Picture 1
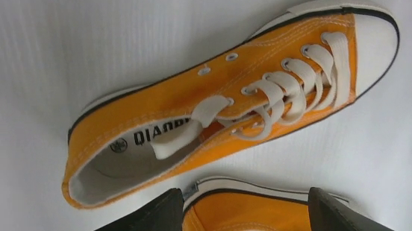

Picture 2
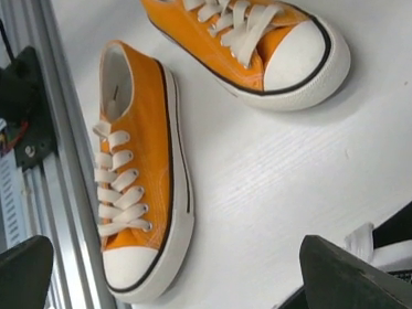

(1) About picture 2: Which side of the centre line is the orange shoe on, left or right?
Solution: Right
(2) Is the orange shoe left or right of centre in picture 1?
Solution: Right
